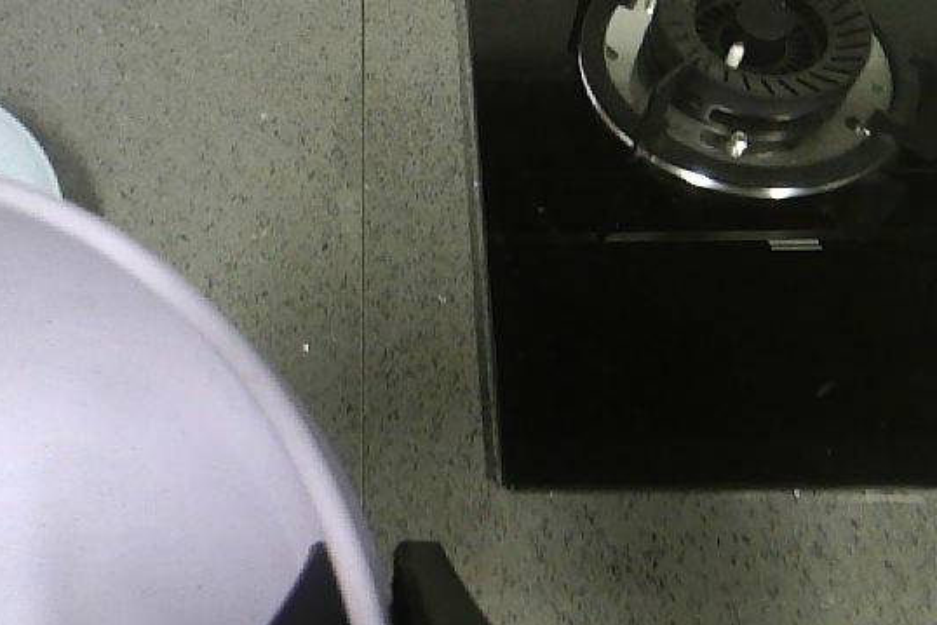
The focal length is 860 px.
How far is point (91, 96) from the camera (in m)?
0.477
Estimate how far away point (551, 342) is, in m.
0.400
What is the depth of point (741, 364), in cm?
39.3
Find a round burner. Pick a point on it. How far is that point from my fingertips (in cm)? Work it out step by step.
Where the fingertips would meet: at (379, 605), depth ~ 12.0 cm
Round burner: at (744, 79), depth ~ 43.3 cm
Forward = object depth - fingertip depth = 43.3 - 12.0 = 31.3 cm
Right of the fingertips ~ 18.3 cm
Down from the fingertips ~ -18.7 cm
Distance = sqrt(forward**2 + right**2 + down**2) = sqrt(31.3**2 + 18.3**2 + (-18.7)**2) = 40.8 cm
